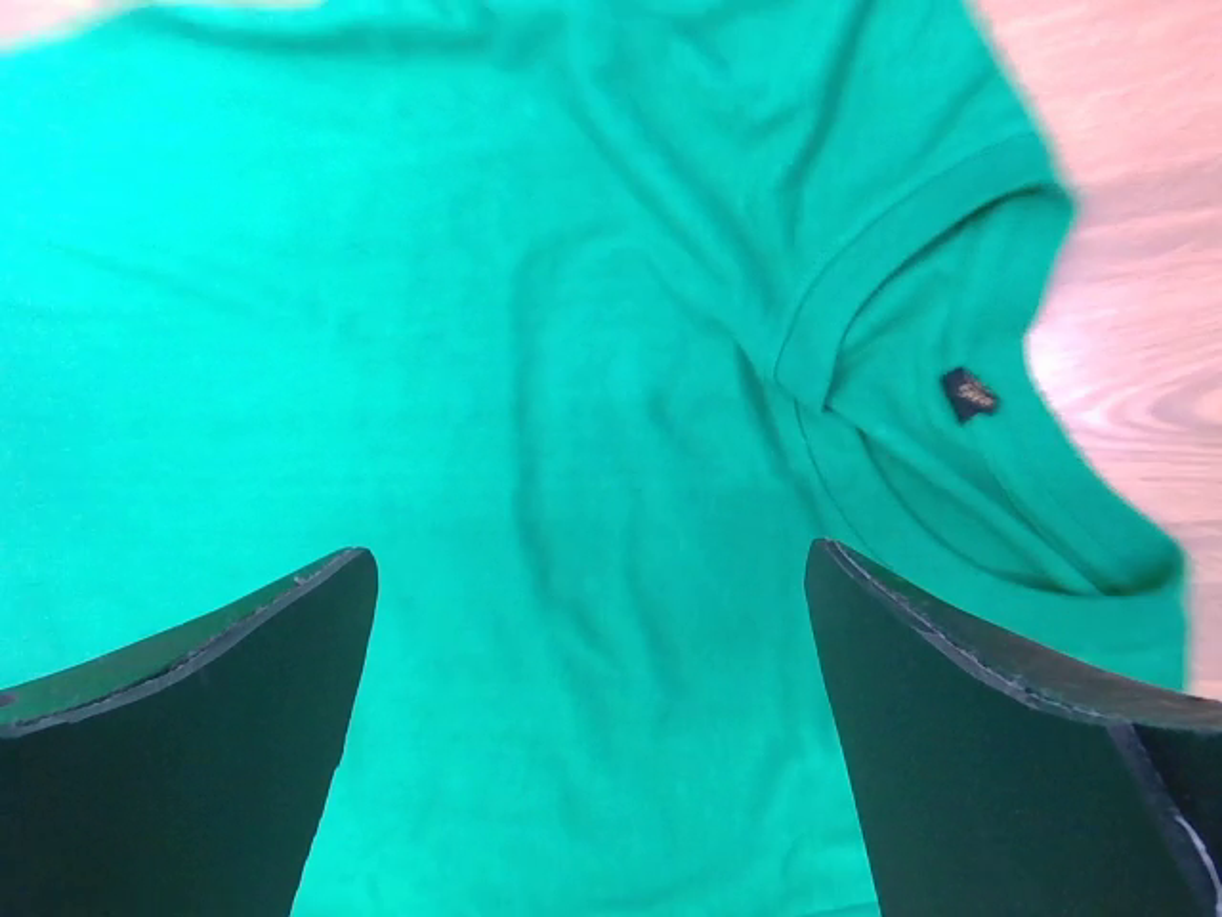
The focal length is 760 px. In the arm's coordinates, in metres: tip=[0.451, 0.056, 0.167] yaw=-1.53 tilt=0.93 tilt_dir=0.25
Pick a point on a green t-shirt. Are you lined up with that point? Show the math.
Green t-shirt: at (575, 306)
Spot straight below the gripper: (702, 524)
Offset right in the picture ≈ -0.046 m
Offset up in the picture ≈ 0.082 m
Picture right, in the arm's axes = (cos(yaw), sin(yaw)) = (cos(-1.53), sin(-1.53)) = (0.041, -0.999)
Picture up, in the arm's axes = (-sin(yaw), cos(yaw)) = (0.999, 0.041)
Move = offset right × picture right + offset up × picture up = -0.046 × (0.041, -0.999) + 0.082 × (0.999, 0.041) = (0.080, 0.049) m
New position = tip + move = (0.451, 0.056) + (0.080, 0.049) = (0.531, 0.105) m
Length of the move = √(0.080² + 0.049²) = 0.094 m
Lined up (within 0.02 m)? 0.094 ≥ 0.02, so no
